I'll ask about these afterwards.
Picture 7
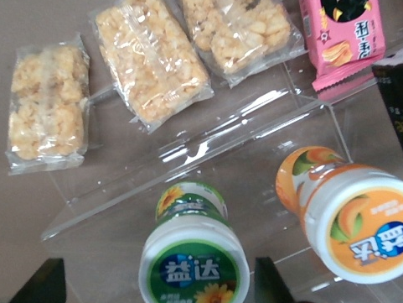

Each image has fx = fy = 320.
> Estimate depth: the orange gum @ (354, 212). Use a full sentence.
The orange gum @ (354, 212) is at a depth of 0.152 m.
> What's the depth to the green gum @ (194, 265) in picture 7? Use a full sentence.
The green gum @ (194, 265) in picture 7 lies at roughly 0.154 m from the camera.
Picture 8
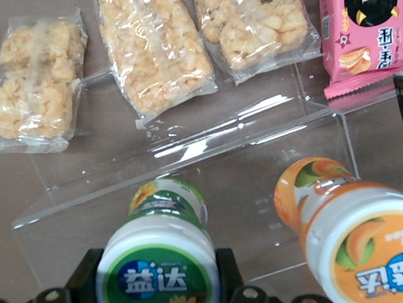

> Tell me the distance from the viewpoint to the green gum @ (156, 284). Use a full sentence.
The z-distance from the camera to the green gum @ (156, 284) is 0.132 m.
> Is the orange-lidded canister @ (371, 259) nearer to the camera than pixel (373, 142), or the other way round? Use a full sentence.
Between pixel (373, 142) and the orange-lidded canister @ (371, 259), the one that comes first in depth is the orange-lidded canister @ (371, 259).
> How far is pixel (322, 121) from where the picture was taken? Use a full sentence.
In camera coordinates, pixel (322, 121) has a depth of 0.238 m.
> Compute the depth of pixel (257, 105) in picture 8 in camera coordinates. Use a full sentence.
The distance from the camera to pixel (257, 105) in picture 8 is 0.287 m.
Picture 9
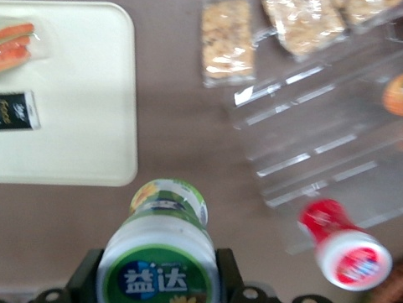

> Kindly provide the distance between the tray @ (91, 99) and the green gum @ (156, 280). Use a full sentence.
Measured in 3D, the distance from the tray @ (91, 99) to the green gum @ (156, 280) is 0.385 m.
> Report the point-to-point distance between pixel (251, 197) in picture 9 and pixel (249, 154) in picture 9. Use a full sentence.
Pixel (251, 197) in picture 9 and pixel (249, 154) in picture 9 sit about 0.077 m from each other.
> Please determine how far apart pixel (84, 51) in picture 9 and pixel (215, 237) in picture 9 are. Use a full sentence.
The vector from pixel (84, 51) in picture 9 to pixel (215, 237) in picture 9 has a length of 0.364 m.
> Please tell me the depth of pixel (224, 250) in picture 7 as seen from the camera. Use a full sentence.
The distance from the camera to pixel (224, 250) in picture 7 is 0.153 m.
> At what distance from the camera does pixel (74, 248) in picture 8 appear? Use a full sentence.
The picture puts pixel (74, 248) in picture 8 at a depth of 0.281 m.
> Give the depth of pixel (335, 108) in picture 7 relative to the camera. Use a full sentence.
The estimated depth of pixel (335, 108) in picture 7 from the camera is 0.306 m.
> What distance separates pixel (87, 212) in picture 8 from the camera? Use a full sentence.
Measured from the camera, pixel (87, 212) in picture 8 is 0.291 m away.
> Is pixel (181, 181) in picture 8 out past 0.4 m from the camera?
no
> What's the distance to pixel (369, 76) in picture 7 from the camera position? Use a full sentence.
The camera sees pixel (369, 76) in picture 7 at a depth of 0.230 m.
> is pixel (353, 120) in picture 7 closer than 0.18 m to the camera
no
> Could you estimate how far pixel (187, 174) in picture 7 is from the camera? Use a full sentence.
The distance between the camera and pixel (187, 174) in picture 7 comes out to 0.317 m.
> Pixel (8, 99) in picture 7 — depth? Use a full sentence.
Seen from the camera, pixel (8, 99) in picture 7 lies at a depth of 0.302 m.
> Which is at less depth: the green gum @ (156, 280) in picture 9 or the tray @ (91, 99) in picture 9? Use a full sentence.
Between the green gum @ (156, 280) in picture 9 and the tray @ (91, 99) in picture 9, the one closer to the camera is the green gum.
